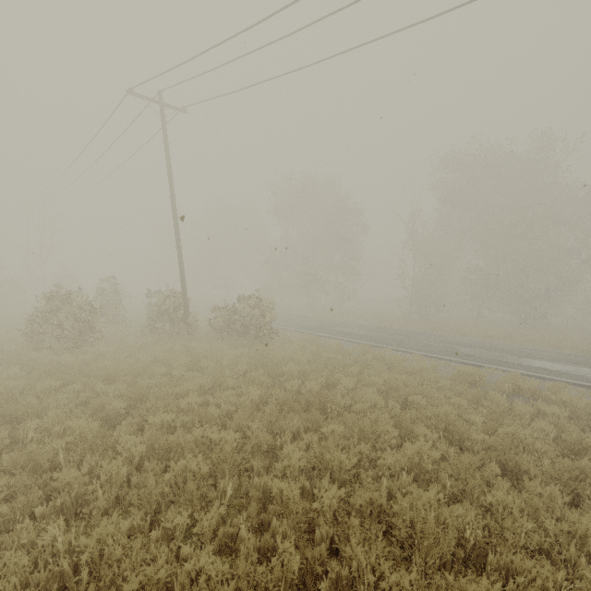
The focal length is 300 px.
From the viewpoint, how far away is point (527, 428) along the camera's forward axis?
23.7 feet

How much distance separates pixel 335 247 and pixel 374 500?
3115 cm

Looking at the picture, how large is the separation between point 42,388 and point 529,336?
2714 centimetres

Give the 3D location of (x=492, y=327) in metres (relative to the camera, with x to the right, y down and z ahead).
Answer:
(16.84, 2.72, 25.23)

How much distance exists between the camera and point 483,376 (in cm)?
1105

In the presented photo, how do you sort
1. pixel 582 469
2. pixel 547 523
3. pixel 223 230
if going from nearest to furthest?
pixel 547 523, pixel 582 469, pixel 223 230

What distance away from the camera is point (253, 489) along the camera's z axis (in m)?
4.73

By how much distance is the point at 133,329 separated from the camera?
18.5 meters

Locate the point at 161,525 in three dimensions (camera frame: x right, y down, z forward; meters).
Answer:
(-1.84, 3.15, 4.04)

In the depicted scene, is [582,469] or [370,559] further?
[582,469]

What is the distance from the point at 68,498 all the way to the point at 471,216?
3260cm

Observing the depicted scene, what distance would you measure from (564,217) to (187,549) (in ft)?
112

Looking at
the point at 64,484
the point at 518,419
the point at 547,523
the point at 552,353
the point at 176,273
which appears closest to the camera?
the point at 547,523

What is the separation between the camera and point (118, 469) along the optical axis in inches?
186

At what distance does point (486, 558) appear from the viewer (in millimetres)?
3938

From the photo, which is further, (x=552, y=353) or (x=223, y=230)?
(x=223, y=230)

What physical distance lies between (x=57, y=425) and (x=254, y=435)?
4.14 metres

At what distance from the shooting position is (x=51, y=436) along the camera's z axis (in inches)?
240

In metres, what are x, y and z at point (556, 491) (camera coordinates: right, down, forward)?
(4.15, 3.12, 4.70)

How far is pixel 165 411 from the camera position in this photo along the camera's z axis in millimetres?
7242

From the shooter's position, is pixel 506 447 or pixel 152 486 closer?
pixel 152 486
